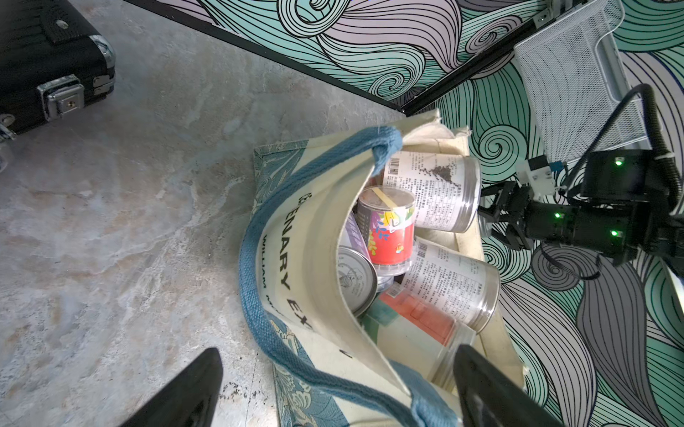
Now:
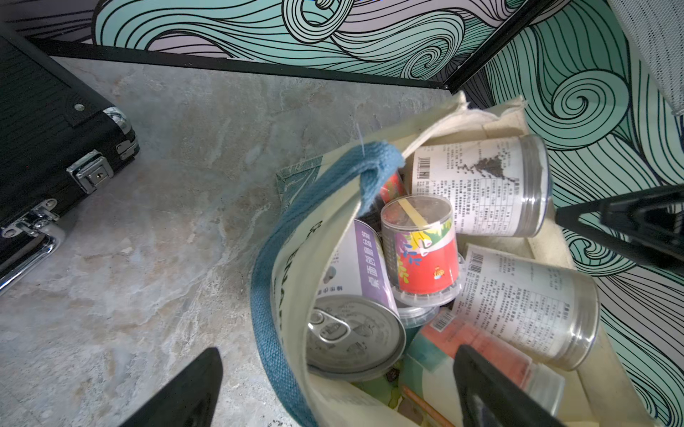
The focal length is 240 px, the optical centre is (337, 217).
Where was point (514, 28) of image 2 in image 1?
[459, 77]
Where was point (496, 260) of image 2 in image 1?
[436, 249]
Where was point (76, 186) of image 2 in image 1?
[39, 109]
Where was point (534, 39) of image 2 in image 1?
[472, 90]
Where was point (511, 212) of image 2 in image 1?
[453, 209]
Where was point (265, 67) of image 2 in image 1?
[250, 45]
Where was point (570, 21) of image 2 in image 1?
[497, 85]
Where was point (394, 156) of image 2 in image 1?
[400, 139]
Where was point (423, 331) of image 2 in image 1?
[381, 296]
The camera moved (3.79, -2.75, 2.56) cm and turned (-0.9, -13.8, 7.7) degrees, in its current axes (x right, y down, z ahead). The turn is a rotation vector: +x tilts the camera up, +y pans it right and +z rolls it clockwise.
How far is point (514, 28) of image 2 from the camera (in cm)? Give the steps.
Match in image 1: (459, 77)
Lens distortion: small, but non-square pixels can throw off triangulation
Depth ~ 54.3 cm
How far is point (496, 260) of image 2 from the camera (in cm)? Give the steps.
Match in image 1: (436, 249)
Lens distortion: small
Without the rotation = (436, 249) rotated by (0.9, 13.8, -7.7) degrees = (516, 230)
Shift in y = 230 - 260 = -30 px
Pixels from centre = 230 - 217 = 13 px
Depth = (focal length * move down - pixels from centre * move ahead) / shift = (240 * (-2.75) - 13 * 2.56) / (-30) = (-660 - 33.28) / (-30) = -693.28 / (-30) = 23.1 cm
